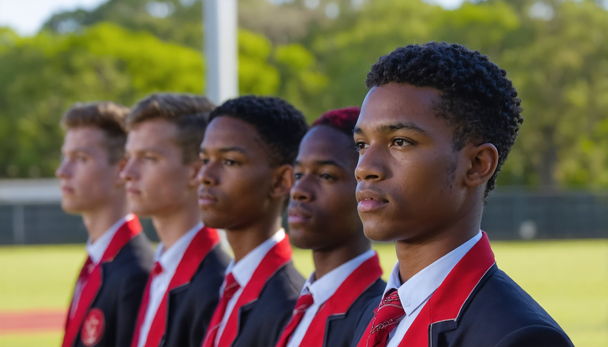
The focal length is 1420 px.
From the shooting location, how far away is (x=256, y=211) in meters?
7.04

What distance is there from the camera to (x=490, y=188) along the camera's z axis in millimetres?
4480

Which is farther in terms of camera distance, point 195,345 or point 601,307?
point 601,307

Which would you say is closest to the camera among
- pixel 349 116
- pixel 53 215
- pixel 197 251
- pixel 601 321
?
pixel 349 116

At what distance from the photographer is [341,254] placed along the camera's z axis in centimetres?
615

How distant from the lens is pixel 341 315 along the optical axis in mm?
5633

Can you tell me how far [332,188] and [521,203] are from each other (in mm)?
51777

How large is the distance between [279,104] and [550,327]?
4105 millimetres

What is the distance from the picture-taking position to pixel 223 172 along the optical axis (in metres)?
6.97

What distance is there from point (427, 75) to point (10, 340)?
14190 mm

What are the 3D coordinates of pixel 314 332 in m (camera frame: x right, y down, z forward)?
(0.04, 0.63, 5.65)

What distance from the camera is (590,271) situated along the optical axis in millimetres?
34656

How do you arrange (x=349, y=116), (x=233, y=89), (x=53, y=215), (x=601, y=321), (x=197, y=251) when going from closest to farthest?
1. (x=349, y=116)
2. (x=197, y=251)
3. (x=233, y=89)
4. (x=601, y=321)
5. (x=53, y=215)

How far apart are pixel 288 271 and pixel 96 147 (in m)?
3.30

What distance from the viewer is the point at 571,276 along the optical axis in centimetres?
3228

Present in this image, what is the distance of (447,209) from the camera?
4074 millimetres

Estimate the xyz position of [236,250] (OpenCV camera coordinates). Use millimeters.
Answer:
(-341, 389, 7199)

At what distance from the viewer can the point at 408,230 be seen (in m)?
4.12

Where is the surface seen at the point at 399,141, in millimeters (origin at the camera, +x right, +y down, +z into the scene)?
(280, -93, 4152)

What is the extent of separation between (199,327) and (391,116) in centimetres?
325

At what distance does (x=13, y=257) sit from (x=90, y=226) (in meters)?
39.0

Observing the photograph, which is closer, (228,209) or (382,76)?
(382,76)

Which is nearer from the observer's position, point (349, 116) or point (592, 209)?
point (349, 116)
